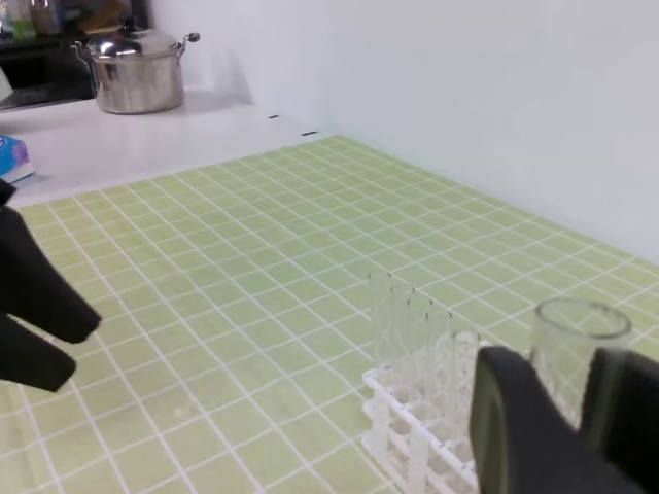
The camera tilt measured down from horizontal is 27°.
